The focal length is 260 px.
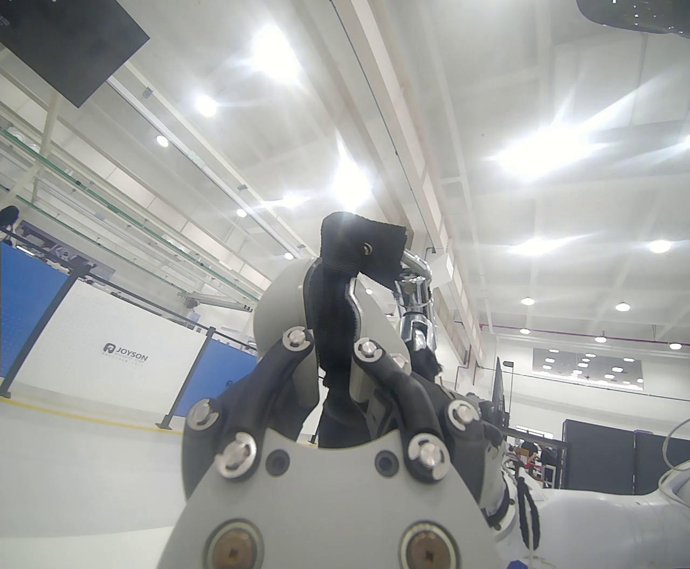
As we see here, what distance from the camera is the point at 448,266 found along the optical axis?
19.014 ft

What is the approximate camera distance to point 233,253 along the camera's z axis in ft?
20.707

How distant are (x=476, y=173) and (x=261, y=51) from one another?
3696 mm

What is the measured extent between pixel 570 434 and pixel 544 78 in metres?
4.158

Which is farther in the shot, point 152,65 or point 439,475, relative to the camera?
point 152,65

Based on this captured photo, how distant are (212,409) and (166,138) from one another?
535.3 centimetres

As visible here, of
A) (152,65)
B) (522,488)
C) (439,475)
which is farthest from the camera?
(152,65)

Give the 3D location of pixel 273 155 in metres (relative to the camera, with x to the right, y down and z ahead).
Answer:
(-1.062, -2.215, 4.402)

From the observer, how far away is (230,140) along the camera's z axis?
424.9 centimetres

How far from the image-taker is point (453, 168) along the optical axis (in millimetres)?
4310

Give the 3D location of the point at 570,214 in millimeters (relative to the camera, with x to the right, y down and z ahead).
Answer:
(4000, -1196, 4176)

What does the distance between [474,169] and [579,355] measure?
252.15 inches

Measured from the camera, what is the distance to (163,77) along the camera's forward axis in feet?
11.519

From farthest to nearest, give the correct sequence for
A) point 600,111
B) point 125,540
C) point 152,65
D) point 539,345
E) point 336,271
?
point 539,345 → point 152,65 → point 600,111 → point 125,540 → point 336,271

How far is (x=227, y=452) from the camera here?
0.061m

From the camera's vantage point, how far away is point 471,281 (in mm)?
6666

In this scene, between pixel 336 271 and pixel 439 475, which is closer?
pixel 439 475

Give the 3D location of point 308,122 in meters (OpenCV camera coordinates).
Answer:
(-0.408, -2.495, 3.901)

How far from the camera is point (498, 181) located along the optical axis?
4200 mm

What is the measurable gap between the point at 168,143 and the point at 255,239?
96.62 inches

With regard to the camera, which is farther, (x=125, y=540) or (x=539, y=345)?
(x=539, y=345)

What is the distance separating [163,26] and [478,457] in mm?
5080

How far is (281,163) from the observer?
4499 mm
